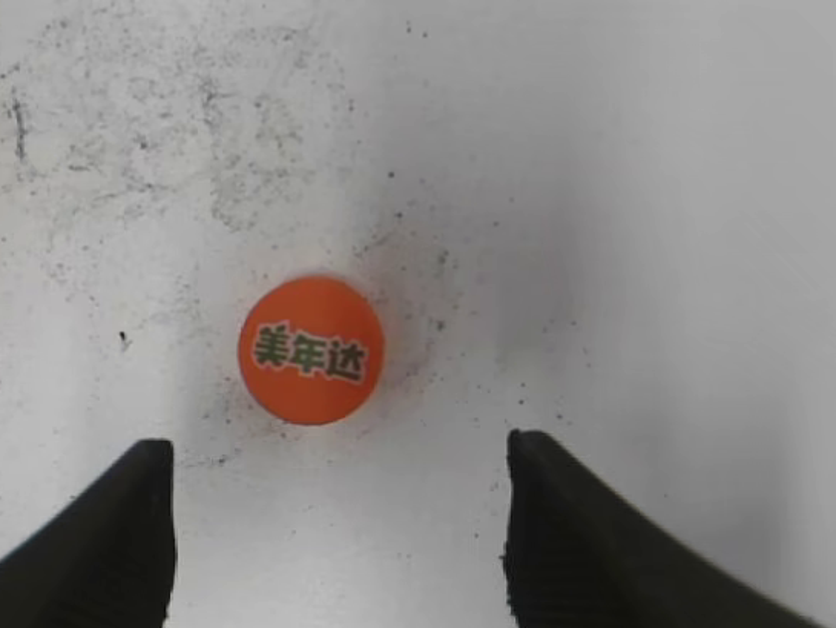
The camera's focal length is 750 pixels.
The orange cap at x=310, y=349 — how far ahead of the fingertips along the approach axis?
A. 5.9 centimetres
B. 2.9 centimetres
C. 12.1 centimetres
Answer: B
